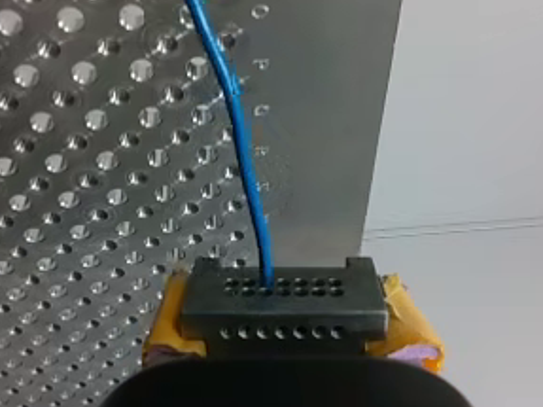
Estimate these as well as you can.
Looking at this photo, what's the depth of the spot at [507, 154]?
Answer:
109 cm
Between the spot at [271, 25] and the spot at [57, 332], what's closest to the camera?
Answer:
The spot at [271, 25]
The spot at [214, 207]: less than 10 cm from camera?
Answer:
No
In this picture, how far from the camera is the spot at [373, 8]?
Answer:
20 cm
For my depth test, please say which of the spot at [483, 358] and the spot at [330, 127] is the farther object.
Answer:
The spot at [483, 358]
